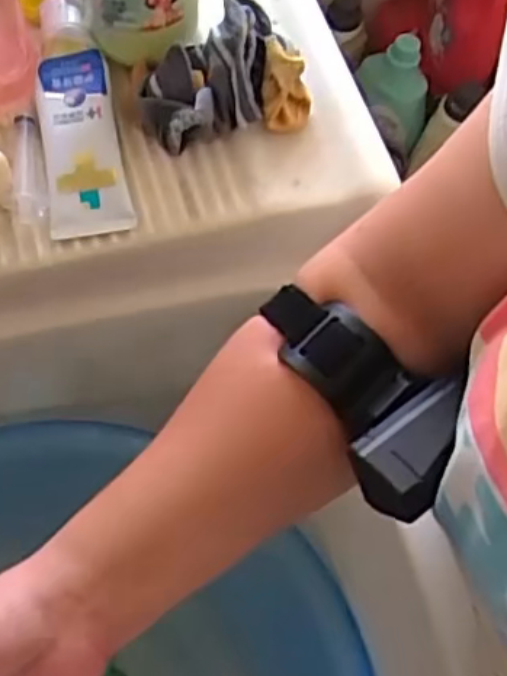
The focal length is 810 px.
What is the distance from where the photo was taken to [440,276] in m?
0.324

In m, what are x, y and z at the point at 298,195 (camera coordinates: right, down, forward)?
(0.026, -0.084, 0.473)

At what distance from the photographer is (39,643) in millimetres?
343

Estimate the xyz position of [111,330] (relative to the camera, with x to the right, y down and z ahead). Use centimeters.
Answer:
(-9.0, -0.5, 50.2)

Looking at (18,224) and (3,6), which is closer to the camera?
(18,224)

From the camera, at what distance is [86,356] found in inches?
20.48

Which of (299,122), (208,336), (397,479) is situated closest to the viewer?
(397,479)

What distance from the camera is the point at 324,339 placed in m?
0.348

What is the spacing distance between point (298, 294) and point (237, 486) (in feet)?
0.290

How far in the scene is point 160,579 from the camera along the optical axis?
35.1 centimetres

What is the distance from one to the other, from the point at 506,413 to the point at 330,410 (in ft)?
0.301

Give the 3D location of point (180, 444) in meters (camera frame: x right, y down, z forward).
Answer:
(-0.032, 0.046, 0.354)

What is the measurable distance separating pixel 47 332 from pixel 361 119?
23.1cm

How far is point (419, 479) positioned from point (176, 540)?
4.11 inches

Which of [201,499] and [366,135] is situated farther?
[366,135]

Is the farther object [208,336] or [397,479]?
[208,336]

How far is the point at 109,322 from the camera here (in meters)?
0.495

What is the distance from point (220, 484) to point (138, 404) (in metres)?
0.264

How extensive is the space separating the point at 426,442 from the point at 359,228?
3.84 inches

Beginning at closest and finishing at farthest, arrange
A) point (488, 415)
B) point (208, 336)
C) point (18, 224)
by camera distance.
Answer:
point (488, 415), point (18, 224), point (208, 336)

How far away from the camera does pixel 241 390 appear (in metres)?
0.354

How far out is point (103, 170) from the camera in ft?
1.496

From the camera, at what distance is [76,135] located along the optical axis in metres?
0.463
